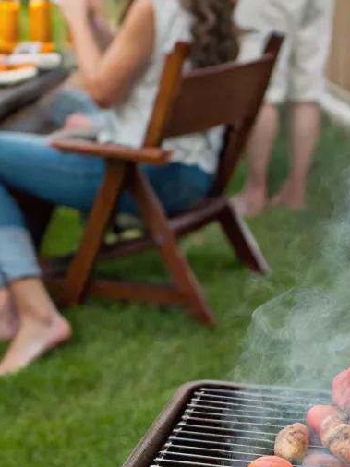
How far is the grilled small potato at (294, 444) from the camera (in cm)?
207.2
